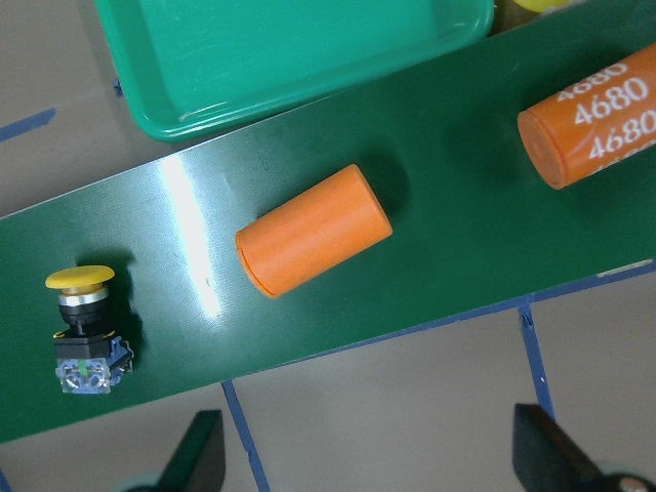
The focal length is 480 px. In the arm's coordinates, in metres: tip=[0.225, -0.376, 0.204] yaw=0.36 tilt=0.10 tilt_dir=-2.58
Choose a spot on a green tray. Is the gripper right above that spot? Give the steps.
Green tray: pixel (206, 66)
Where the gripper would land: (371, 308)
Offset right in the picture ≈ -0.118 m
Offset up in the picture ≈ 0.166 m
Picture right, in the arm's axes = (cos(yaw), sin(yaw)) = (cos(0.36), sin(0.36)) = (0.936, 0.352)
Picture up, in the arm's axes = (-sin(yaw), cos(yaw)) = (-0.352, 0.936)
Move = offset right · picture right + offset up · picture up = -0.118 · (0.936, 0.352) + 0.166 · (-0.352, 0.936) = (-0.169, 0.114) m
Target = tip + move = (0.225, -0.376) + (-0.169, 0.114) = (0.056, -0.262) m
Distance to move = √((-0.169)² + 0.114²) = 0.204 m
Lined up (within 0.02 m)? 0.204 ≥ 0.02, so no
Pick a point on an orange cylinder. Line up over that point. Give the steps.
Orange cylinder: pixel (335, 219)
Where the gripper would land: (371, 308)
Offset right in the picture ≈ -0.016 m
Offset up in the picture ≈ 0.060 m
Picture right, in the arm's axes = (cos(yaw), sin(yaw)) = (cos(0.36), sin(0.36)) = (0.936, 0.352)
Picture up, in the arm's axes = (-sin(yaw), cos(yaw)) = (-0.352, 0.936)
Move = offset right · picture right + offset up · picture up = -0.016 · (0.936, 0.352) + 0.060 · (-0.352, 0.936) = (-0.036, 0.051) m
Target = tip + move = (0.225, -0.376) + (-0.036, 0.051) = (0.189, -0.325) m
Distance to move = √((-0.036)² + 0.051²) = 0.062 m
Lined up to begin with (within 0.02 m)? 0.062 ≥ 0.02, so no
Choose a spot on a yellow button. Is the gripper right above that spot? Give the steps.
Yellow button: pixel (78, 277)
Where the gripper would land: (371, 308)
Offset right in the picture ≈ -0.175 m
Offset up in the picture ≈ 0.026 m
Picture right, in the arm's axes = (cos(yaw), sin(yaw)) = (cos(0.36), sin(0.36)) = (0.936, 0.352)
Picture up, in the arm's axes = (-sin(yaw), cos(yaw)) = (-0.352, 0.936)
Move = offset right · picture right + offset up · picture up = -0.175 · (0.936, 0.352) + 0.026 · (-0.352, 0.936) = (-0.173, -0.037) m
Target = tip + move = (0.225, -0.376) + (-0.173, -0.037) = (0.052, -0.413) m
Distance to move = √((-0.173)² + (-0.037)²) = 0.177 m
Lined up (within 0.02 m)? 0.177 ≥ 0.02, so no
